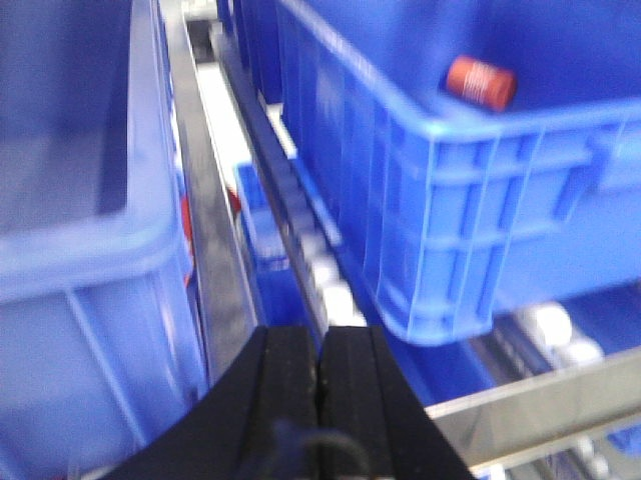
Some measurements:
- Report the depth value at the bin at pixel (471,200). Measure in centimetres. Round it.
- About 28 centimetres
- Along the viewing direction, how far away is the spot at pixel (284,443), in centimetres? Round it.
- About 8 centimetres
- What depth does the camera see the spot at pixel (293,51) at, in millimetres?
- About 504 millimetres
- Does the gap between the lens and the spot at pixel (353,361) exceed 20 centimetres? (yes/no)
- No
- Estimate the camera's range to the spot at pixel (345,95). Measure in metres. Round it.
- About 0.37 metres
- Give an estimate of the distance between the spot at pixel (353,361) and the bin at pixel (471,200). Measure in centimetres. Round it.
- About 21 centimetres
